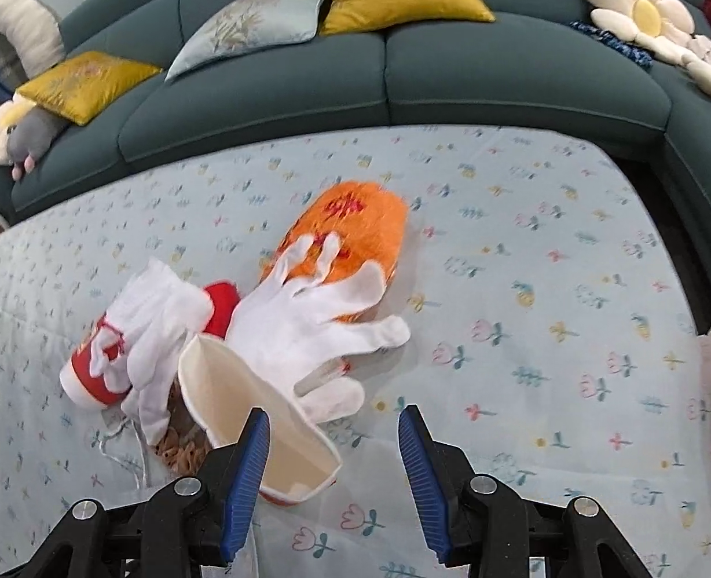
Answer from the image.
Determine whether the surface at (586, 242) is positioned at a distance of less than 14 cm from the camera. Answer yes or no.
No
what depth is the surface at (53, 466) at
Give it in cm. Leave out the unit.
19.8
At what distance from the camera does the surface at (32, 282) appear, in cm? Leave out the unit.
34.9
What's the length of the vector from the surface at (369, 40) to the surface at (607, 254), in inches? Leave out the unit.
29.6
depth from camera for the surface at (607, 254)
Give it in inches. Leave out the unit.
9.2
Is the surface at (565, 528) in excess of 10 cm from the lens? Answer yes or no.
No
